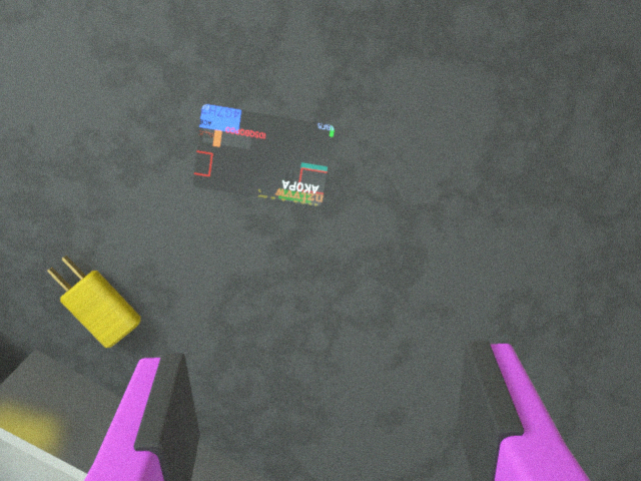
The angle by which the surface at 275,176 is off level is 0 deg.
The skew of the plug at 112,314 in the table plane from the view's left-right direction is 52 deg.
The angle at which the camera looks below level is 76 deg.
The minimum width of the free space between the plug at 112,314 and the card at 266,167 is 9 cm.
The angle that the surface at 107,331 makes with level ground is 0 deg.
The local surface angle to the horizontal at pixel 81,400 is 90 deg.
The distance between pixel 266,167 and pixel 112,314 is 14 cm.
